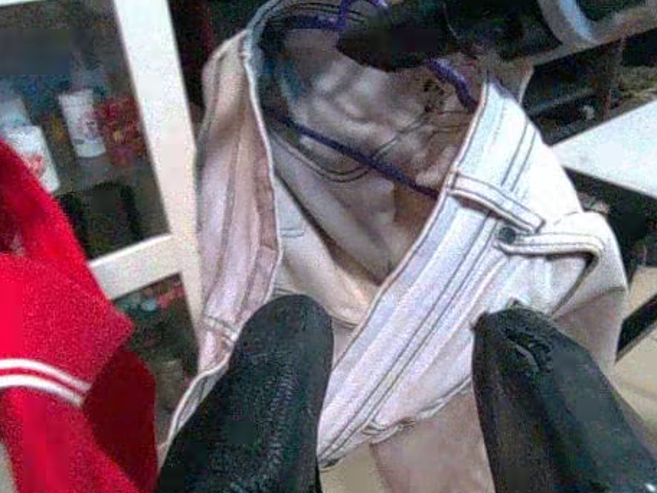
<question>Which is closer: the trousers near (461,270), the spot at (128,211)?</question>
<answer>Of the two, the trousers near (461,270) and the spot at (128,211), the one nearest the camera is the trousers near (461,270).</answer>
<question>In this picture, how far from the camera is the spot at (108,77)?</question>
<answer>The distance between the lens and the spot at (108,77) is 78.0 cm.</answer>
<question>What depth does the camera see the spot at (424,107) at?</question>
<answer>From the lens, the spot at (424,107) is about 34.6 cm away.</answer>
<question>Depth of the spot at (340,227) from the viewer?</question>
<answer>From the look of it, the spot at (340,227) is 37.1 cm from the camera.</answer>
<question>Depth reading at the spot at (277,309)?</question>
<answer>Looking through the camera, the spot at (277,309) is about 9.1 cm away.</answer>
<question>How far away from the viewer does the spot at (152,211) sit?</question>
<answer>From where the picture was taken, the spot at (152,211) is about 85.0 cm away.</answer>
<question>Depth to the spot at (585,332), please.</question>
<answer>From where the picture was taken, the spot at (585,332) is about 32.8 cm away.</answer>
